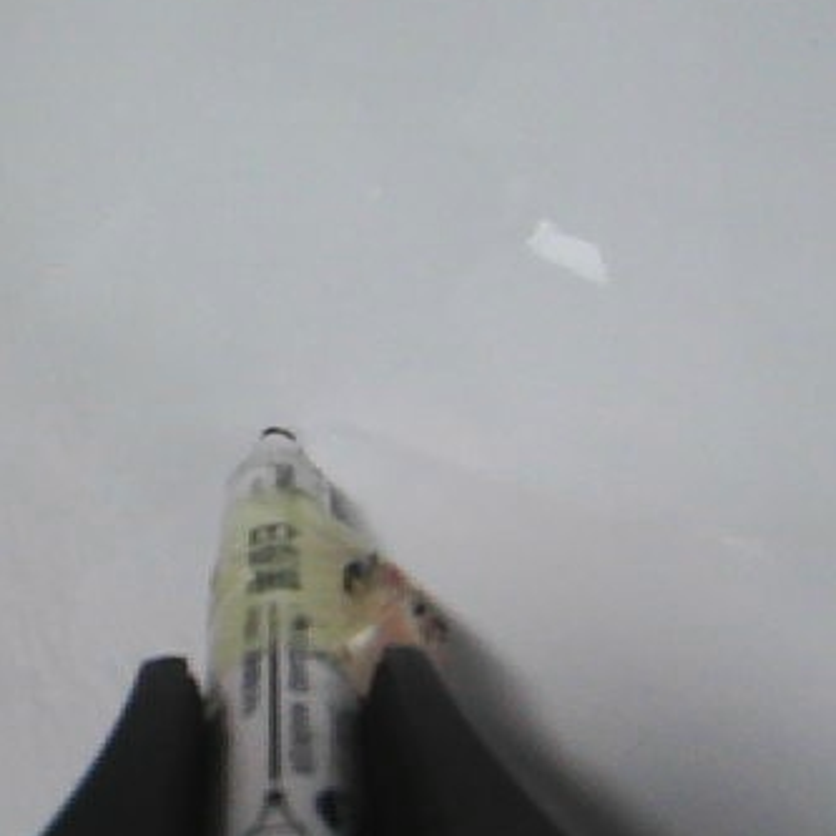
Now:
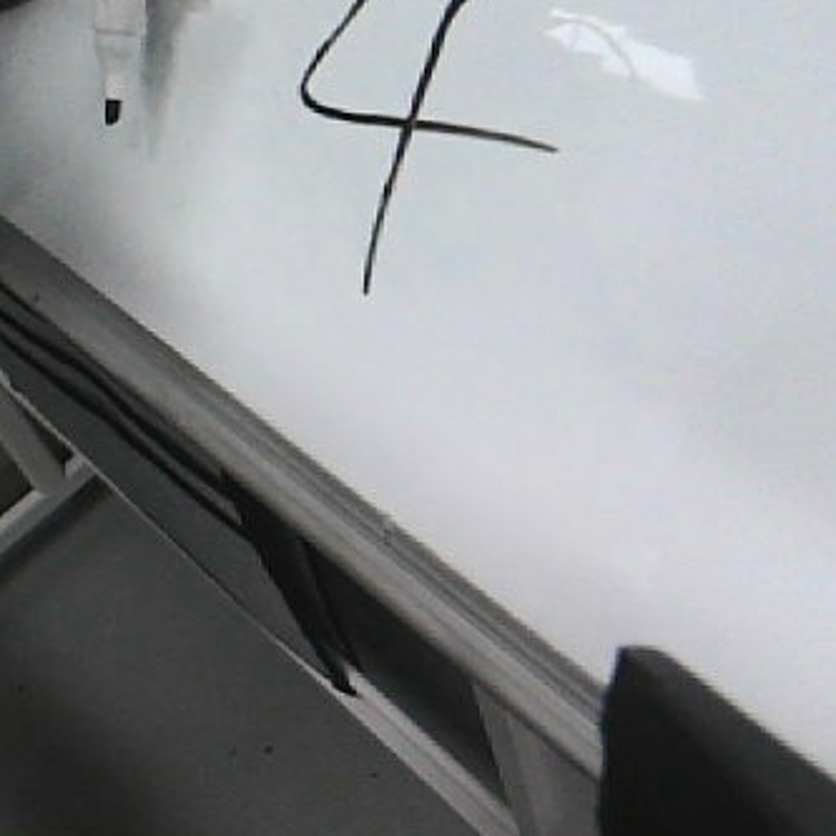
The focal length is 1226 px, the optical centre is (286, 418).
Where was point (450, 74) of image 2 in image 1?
hidden
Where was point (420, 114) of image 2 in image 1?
hidden
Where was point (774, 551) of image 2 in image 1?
out of view
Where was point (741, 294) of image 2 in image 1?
out of view
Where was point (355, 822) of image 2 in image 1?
out of view
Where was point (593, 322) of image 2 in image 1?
out of view
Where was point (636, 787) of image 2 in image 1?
on the gripper
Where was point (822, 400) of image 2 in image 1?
out of view
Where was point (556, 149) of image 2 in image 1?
hidden
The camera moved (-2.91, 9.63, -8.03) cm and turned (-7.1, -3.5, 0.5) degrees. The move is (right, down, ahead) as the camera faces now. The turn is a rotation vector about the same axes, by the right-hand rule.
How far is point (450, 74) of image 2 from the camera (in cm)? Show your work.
Match in image 1: hidden, so can't triangulate
Depth ≈ 28.7 cm
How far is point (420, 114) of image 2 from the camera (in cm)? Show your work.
Match in image 1: hidden, so can't triangulate
Depth ≈ 29.5 cm
